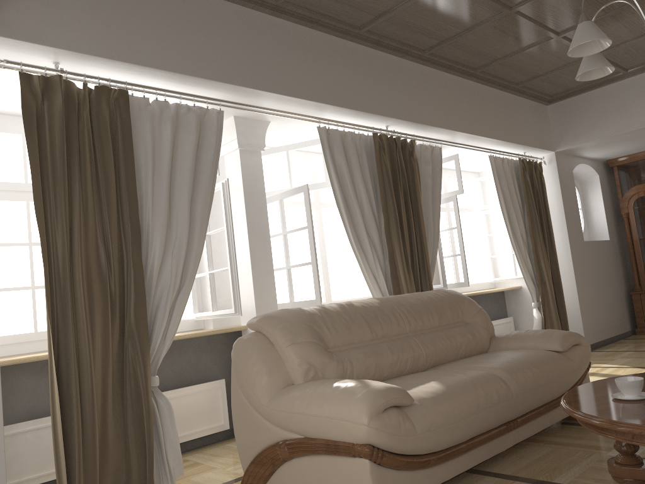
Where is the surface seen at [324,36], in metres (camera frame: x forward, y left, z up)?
(4.10, -0.02, 1.50)

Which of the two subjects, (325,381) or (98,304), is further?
(98,304)

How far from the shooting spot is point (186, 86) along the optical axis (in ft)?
11.2

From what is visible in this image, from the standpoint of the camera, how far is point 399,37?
4.42 m

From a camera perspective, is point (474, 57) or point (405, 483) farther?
point (474, 57)

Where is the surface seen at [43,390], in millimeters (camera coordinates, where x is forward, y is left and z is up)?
(3302, 1648, -877)

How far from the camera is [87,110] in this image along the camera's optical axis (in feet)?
9.58

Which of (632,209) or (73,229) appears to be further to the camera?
(632,209)

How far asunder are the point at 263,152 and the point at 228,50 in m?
1.29

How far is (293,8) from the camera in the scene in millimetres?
3758

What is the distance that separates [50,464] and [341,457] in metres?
1.90

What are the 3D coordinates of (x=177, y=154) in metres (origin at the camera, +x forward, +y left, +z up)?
(3.36, 0.87, 0.53)

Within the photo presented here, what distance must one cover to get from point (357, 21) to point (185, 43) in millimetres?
1410

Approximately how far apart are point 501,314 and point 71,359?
17.7 ft

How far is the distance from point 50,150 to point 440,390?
2.21 m

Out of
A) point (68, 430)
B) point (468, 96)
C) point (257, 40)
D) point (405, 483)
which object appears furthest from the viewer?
point (468, 96)

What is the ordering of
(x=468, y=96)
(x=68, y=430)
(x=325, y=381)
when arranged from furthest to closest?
(x=468, y=96)
(x=68, y=430)
(x=325, y=381)

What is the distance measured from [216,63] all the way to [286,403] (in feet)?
6.82

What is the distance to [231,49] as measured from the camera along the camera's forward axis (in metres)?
3.49

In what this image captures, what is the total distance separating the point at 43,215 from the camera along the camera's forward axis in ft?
8.89

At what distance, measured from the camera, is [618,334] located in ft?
22.8

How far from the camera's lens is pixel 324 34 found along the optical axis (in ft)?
13.5

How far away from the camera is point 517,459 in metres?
2.86
